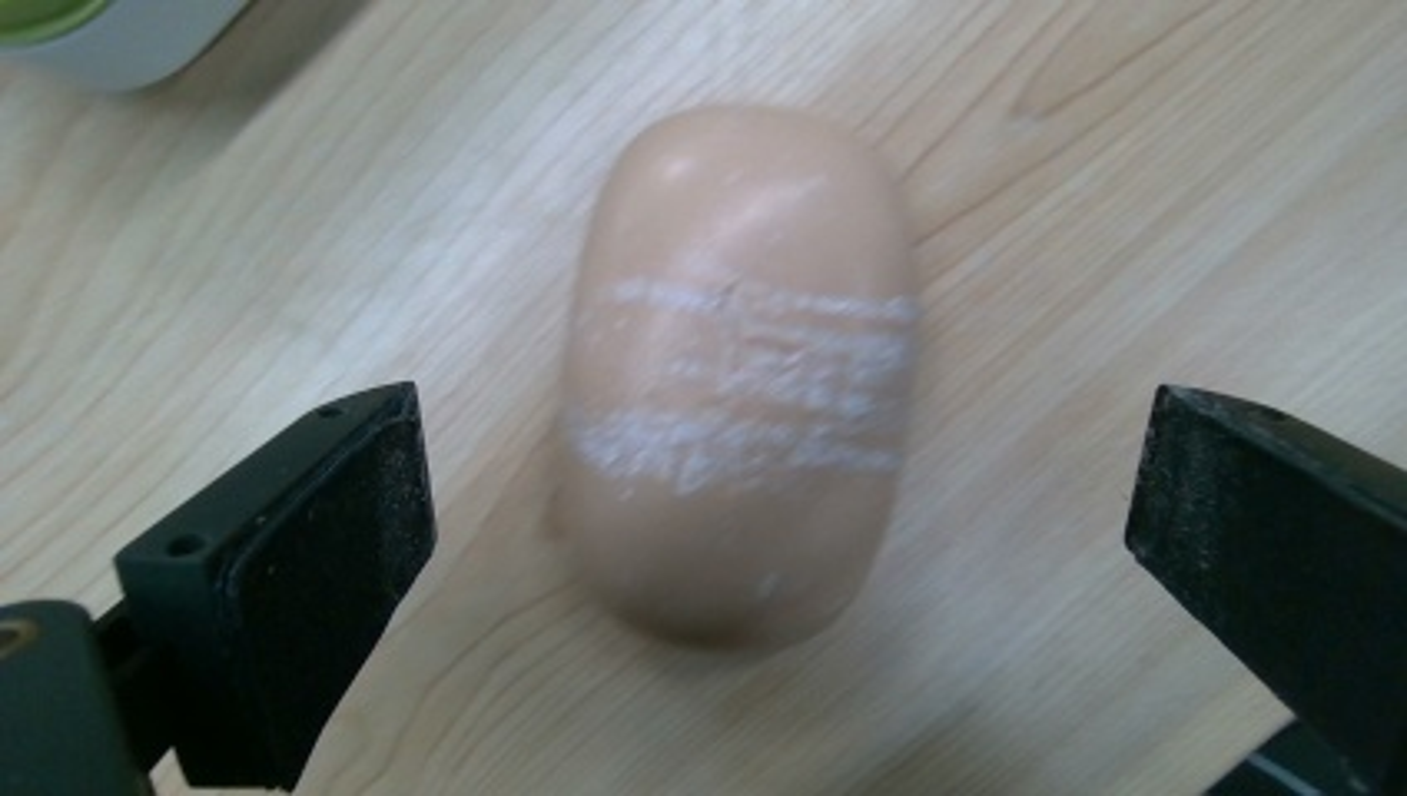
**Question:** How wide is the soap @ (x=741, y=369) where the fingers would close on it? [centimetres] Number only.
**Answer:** 5.4

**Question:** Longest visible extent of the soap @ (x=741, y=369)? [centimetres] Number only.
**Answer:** 8.6

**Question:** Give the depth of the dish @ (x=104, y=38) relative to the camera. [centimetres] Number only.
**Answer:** 10.8

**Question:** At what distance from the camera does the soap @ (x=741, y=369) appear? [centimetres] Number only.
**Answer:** 10.7

